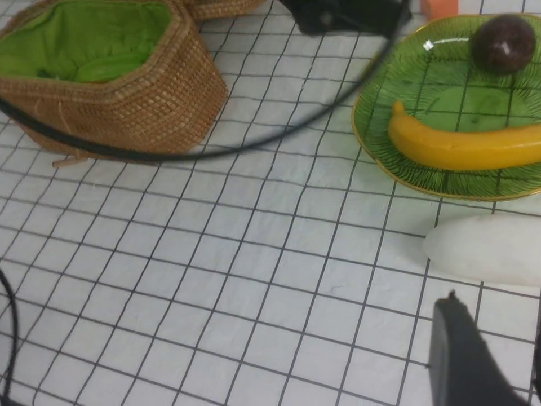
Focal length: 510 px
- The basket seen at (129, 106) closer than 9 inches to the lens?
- no
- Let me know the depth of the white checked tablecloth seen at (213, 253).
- around 21.3 inches
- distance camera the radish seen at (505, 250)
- around 15.8 inches
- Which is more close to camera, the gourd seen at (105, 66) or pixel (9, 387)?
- pixel (9, 387)
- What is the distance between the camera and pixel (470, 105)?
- around 21.5 inches
